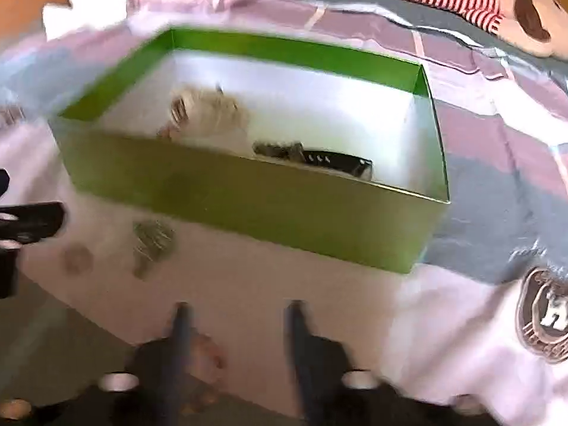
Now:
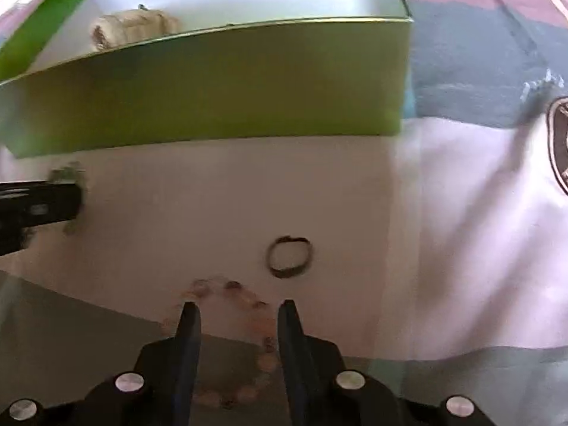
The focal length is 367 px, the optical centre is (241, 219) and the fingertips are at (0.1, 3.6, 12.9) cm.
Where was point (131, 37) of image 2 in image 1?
[206, 121]
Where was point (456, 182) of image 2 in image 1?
[440, 321]
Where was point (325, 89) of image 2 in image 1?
[367, 231]
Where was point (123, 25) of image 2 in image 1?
[200, 103]
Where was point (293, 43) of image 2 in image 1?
[351, 194]
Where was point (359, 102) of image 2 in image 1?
[386, 247]
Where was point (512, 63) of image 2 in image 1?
[510, 228]
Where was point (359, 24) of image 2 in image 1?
[412, 193]
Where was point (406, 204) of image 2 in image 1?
[399, 331]
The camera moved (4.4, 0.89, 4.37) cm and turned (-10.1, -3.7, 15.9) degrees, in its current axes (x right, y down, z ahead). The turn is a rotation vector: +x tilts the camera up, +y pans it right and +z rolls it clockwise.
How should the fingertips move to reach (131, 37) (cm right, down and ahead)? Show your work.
In image 1: (206, 121)
Lens distortion: too large to triangulate
Depth by eye ~ 25.5 cm
Right of the camera ~ -8.7 cm
Down from the camera ~ -14.4 cm
Offset = (right, down, depth) - fingertips = (-8.7, -14.4, 25.5) - (0.1, 3.6, 12.9) = (-8.8, -18.0, 12.6) cm
Between the fingers? no
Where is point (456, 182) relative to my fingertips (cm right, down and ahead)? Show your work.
In image 1: (440, 321)
Lens distortion: too large to triangulate
Depth by eye ~ 16.0 cm
Right of the camera ~ 10.7 cm
Down from the camera ~ -1.9 cm
Offset = (right, down, depth) - fingertips = (10.7, -1.9, 16.0) - (0.1, 3.6, 12.9) = (10.6, -5.5, 3.1) cm
Between the fingers? no
